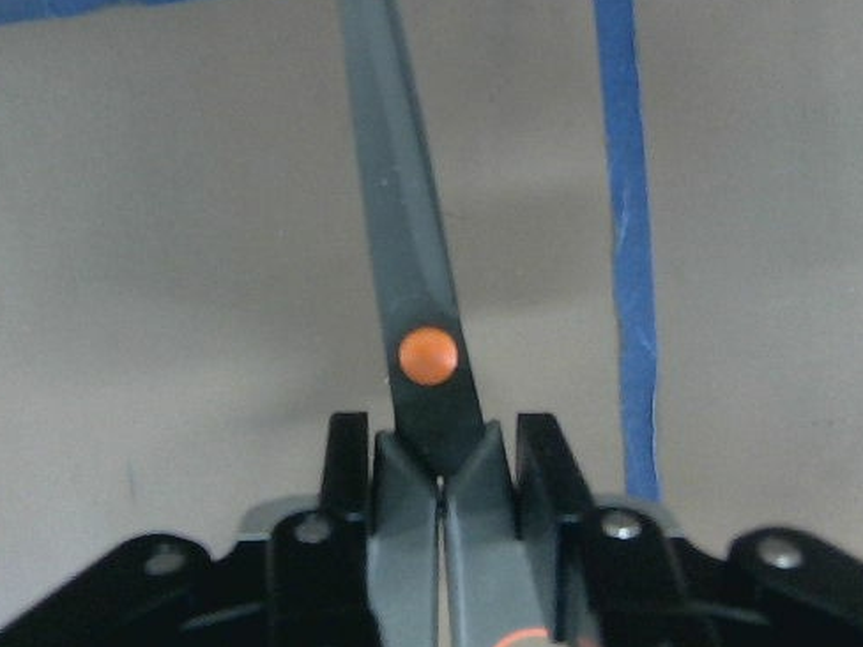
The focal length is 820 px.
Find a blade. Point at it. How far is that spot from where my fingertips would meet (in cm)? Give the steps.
Where the fingertips would meet: at (441, 525), depth ~ 16.0 cm
Blade: at (437, 416), depth ~ 14.2 cm
Forward = object depth - fingertip depth = 14.2 - 16.0 = -1.8 cm
Right of the fingertips ~ -0.2 cm
Down from the fingertips ~ -2.6 cm
Distance = sqrt(forward**2 + right**2 + down**2) = sqrt((-1.8)**2 + (-0.2)**2 + (-2.6)**2) = 3.2 cm
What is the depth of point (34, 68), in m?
0.222
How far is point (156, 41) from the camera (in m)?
0.220
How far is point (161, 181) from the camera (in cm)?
22.8
